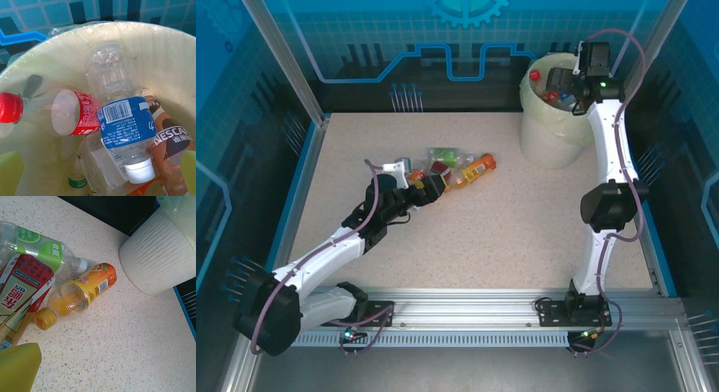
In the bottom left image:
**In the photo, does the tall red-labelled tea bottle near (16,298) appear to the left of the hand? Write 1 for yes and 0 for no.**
1

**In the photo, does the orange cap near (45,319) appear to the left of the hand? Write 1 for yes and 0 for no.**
1

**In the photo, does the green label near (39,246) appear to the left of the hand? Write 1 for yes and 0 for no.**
1

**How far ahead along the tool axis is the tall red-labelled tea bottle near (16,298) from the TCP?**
Still 9.8 centimeters.

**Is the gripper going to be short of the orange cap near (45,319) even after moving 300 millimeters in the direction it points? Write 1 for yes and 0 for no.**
0

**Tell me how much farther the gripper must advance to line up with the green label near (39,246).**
Roughly 19.6 centimeters.

